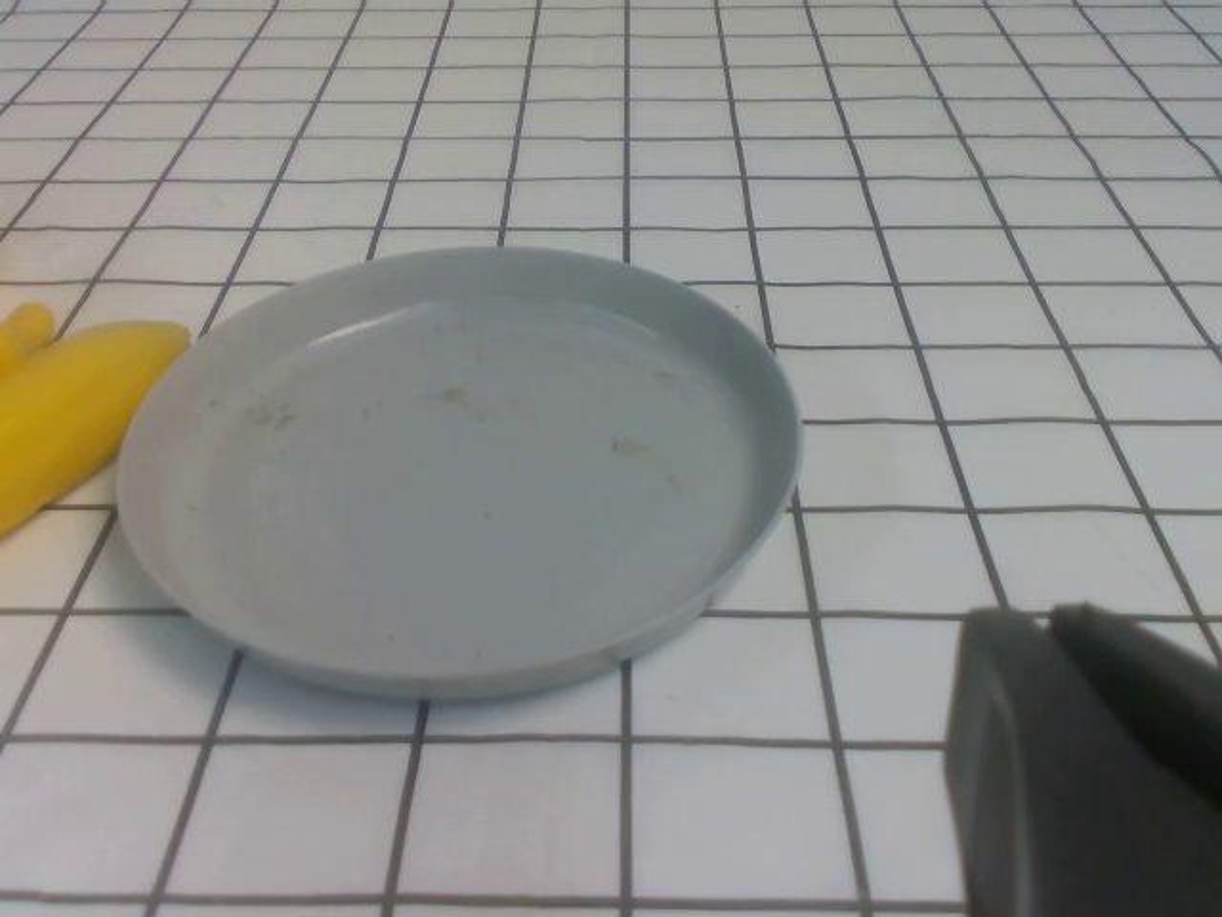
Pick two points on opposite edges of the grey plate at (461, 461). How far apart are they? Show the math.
Real size ≈ 19.2 cm
Opposite edges: (117, 474), (797, 474)
Size in the image = 797 − 117 = 680 px
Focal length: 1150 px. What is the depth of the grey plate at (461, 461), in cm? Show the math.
Distance from the camera = focal length × real size / size in the image = 1150 × 19.2 / 680 = 32.5 cm
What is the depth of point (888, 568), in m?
0.329
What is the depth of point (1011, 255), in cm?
46.6
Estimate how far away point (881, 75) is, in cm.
60.9
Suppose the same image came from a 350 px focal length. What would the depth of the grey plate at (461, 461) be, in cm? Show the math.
Distance from the camera = focal length × real size / size in the image = 350 × 19.2 / 680 = 9.9 cm
